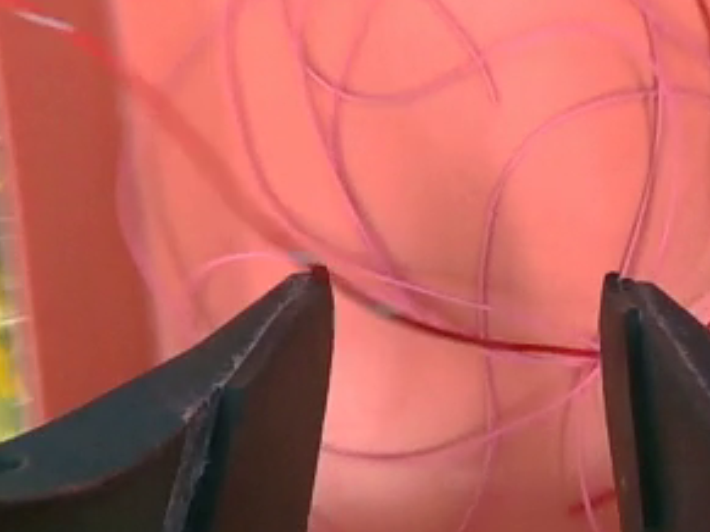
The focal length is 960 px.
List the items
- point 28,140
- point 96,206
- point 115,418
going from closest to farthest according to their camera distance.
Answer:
point 115,418, point 28,140, point 96,206

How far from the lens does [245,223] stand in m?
0.260

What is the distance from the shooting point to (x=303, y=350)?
13.0 centimetres

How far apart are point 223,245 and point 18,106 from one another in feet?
0.214

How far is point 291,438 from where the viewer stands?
0.404 feet

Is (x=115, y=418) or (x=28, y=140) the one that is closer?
(x=115, y=418)

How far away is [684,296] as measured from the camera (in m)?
0.233

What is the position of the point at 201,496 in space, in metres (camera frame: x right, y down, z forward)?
(-0.013, 0.020, 0.088)

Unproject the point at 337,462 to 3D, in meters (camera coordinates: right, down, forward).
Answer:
(-0.004, 0.051, 0.257)

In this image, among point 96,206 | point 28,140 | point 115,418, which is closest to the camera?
point 115,418

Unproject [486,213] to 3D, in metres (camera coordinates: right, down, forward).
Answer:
(0.034, -0.014, 0.245)

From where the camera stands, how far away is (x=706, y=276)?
23.2 centimetres

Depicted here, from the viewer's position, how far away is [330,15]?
0.828 feet

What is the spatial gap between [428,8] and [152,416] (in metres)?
0.177

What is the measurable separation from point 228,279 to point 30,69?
2.86 inches

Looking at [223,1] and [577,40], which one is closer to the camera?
[577,40]

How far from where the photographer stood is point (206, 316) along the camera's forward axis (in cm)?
26.4

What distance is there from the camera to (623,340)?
0.444ft

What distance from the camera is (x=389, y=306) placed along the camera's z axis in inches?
9.91

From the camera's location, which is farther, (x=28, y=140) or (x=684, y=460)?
(x=28, y=140)

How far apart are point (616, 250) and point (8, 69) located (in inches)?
5.82

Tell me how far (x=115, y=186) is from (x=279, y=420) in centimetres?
15.3

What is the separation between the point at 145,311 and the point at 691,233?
14.2 centimetres
